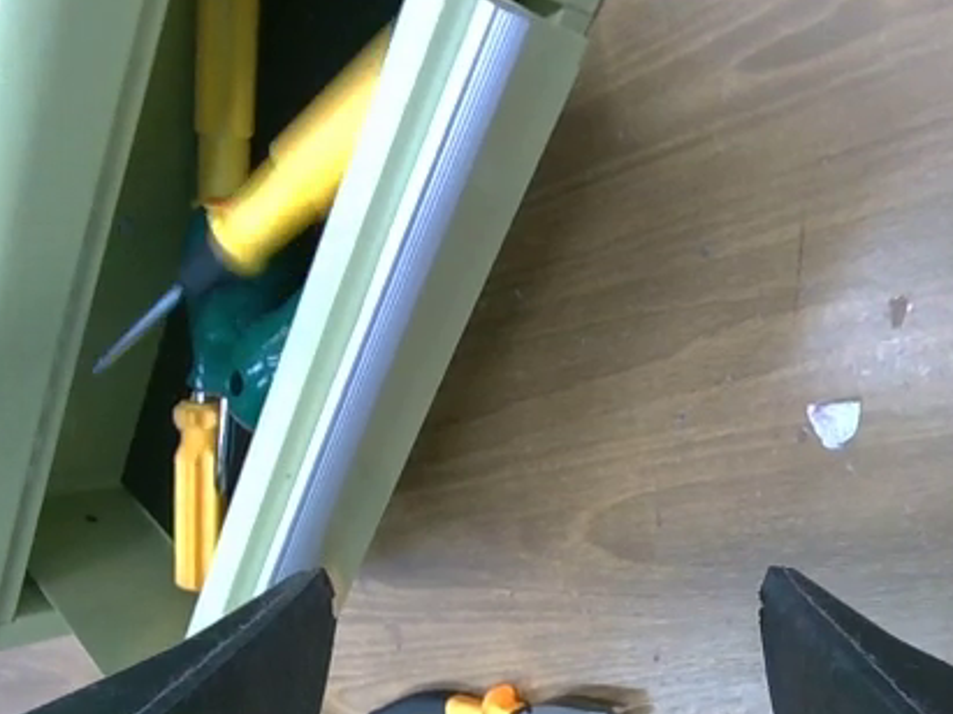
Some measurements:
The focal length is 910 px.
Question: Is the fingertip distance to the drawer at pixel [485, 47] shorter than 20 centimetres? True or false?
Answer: true

